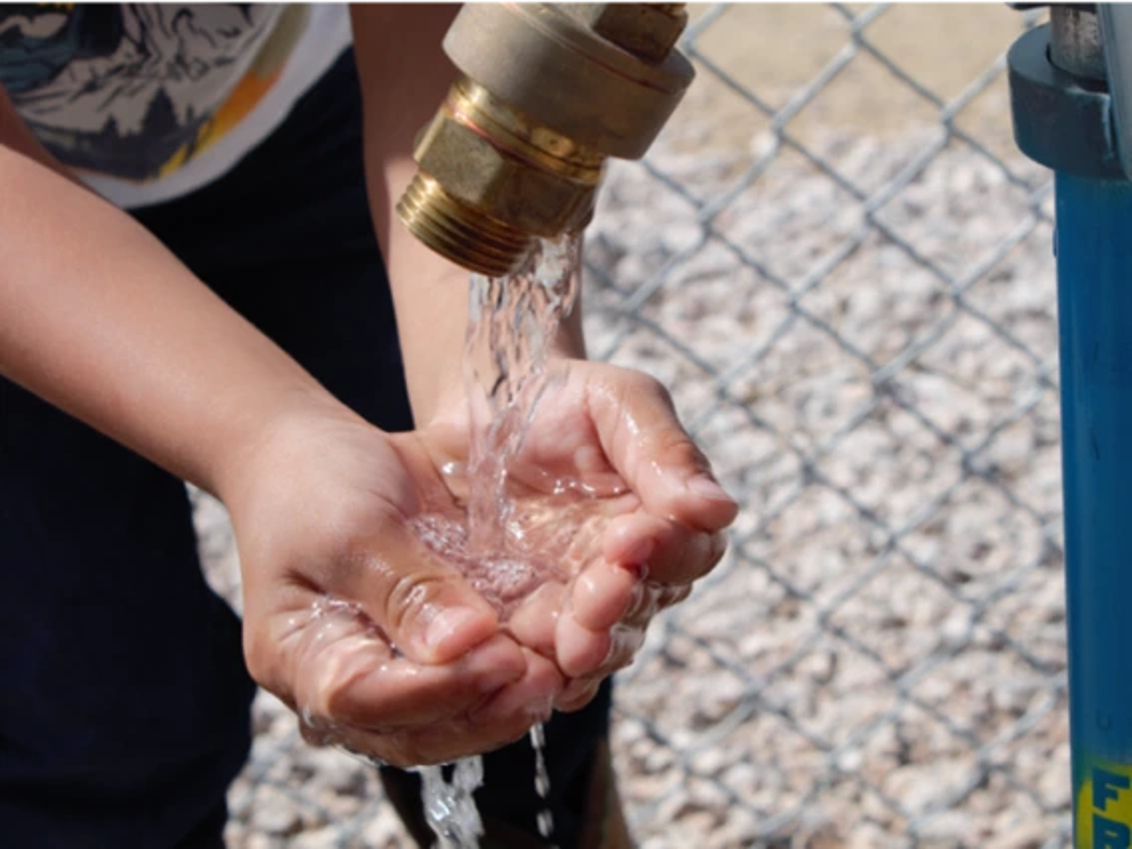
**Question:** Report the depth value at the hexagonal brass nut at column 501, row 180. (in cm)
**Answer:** Approx. 60.4 centimetres

